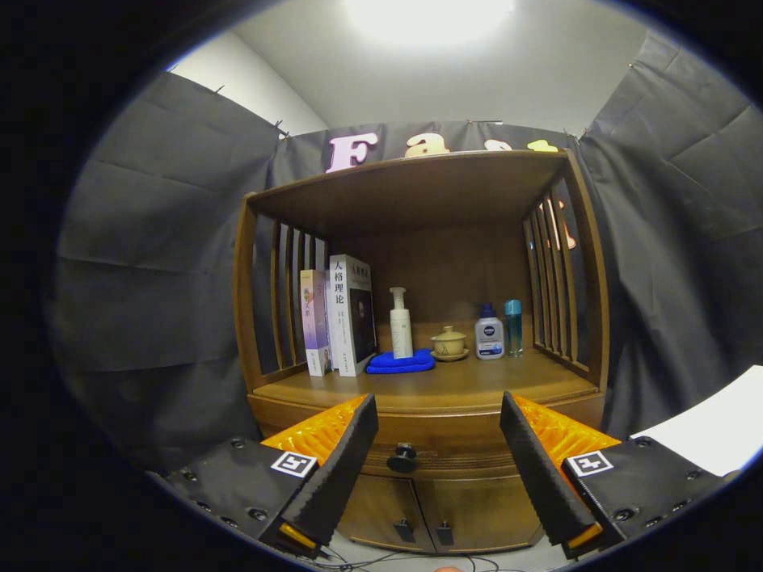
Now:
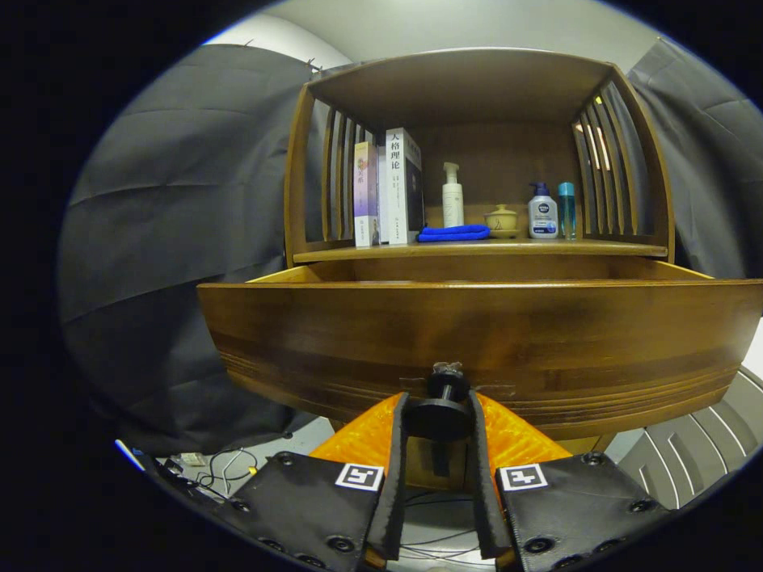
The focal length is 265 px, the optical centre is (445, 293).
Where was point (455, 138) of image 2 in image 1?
[406, 245]
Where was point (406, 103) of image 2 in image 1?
[354, 214]
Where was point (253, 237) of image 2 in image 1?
[220, 331]
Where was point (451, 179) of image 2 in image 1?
[398, 304]
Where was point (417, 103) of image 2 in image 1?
[365, 214]
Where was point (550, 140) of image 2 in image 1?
[499, 241]
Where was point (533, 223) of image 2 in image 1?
[479, 346]
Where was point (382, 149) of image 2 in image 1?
[328, 276]
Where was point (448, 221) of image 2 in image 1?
[396, 349]
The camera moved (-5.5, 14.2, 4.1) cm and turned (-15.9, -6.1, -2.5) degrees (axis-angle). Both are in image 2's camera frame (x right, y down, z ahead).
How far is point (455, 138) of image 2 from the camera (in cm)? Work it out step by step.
Same point in image 1: (406, 245)
Lens distortion: too large to triangulate
Depth by eye ≈ 58.0 cm
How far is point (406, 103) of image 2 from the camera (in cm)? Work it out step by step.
Same point in image 1: (354, 214)
Lens distortion: too large to triangulate
Depth by eye ≈ 43.1 cm
